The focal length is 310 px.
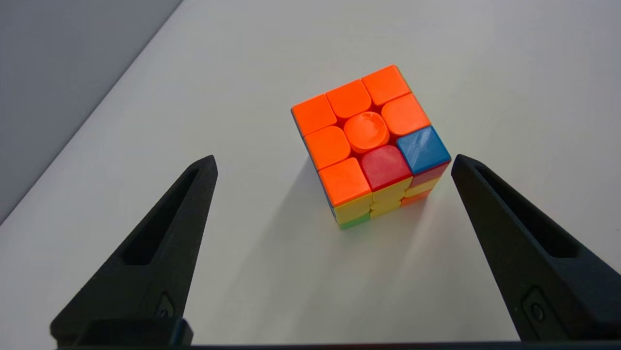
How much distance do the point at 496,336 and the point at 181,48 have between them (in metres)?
0.30

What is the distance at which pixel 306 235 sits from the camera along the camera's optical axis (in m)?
0.19

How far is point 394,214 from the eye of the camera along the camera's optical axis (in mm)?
187

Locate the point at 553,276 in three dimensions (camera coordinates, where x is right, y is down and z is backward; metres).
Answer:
(0.053, 0.022, -0.069)

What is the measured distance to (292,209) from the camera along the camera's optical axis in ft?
0.66

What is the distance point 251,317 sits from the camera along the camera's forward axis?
0.18 metres

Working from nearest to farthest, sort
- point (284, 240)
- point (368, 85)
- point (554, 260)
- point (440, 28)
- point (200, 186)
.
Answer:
point (554, 260)
point (200, 186)
point (368, 85)
point (284, 240)
point (440, 28)

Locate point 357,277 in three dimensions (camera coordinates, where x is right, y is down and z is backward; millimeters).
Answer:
(24, 57, -180)

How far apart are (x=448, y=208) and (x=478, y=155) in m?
0.04

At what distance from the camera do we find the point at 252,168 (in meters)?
0.21

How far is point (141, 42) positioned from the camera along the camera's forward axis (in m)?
0.27

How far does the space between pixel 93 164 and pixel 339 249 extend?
20.2 centimetres

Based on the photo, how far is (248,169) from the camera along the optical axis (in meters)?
0.22

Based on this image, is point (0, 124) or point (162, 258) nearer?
point (162, 258)

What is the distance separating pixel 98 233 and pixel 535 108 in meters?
0.30

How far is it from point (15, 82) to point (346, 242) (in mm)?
236

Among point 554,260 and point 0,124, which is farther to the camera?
point 0,124

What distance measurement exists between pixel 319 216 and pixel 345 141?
7.1 cm

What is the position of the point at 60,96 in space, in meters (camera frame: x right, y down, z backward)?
(-0.188, -0.061, -0.229)

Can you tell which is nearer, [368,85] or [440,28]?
[368,85]

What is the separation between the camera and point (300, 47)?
9.56 inches

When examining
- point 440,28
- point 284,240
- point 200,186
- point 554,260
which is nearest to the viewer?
point 554,260

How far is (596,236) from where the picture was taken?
0.539 feet
